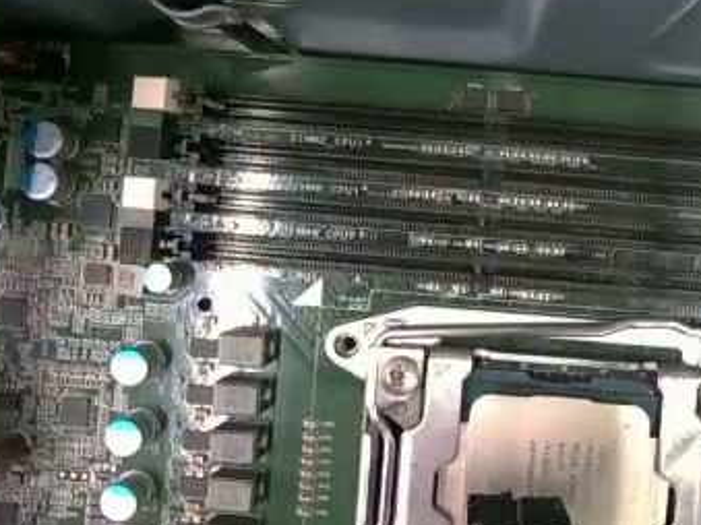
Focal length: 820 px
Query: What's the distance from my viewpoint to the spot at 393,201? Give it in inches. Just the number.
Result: 7.1
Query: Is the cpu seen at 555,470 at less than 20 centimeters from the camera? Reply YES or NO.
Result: YES.
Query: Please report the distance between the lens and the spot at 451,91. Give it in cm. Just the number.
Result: 17.9
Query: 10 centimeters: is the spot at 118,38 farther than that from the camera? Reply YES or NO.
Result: YES.
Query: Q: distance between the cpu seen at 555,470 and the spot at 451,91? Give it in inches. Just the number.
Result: 3.4
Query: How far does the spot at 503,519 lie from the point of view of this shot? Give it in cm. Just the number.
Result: 15.9
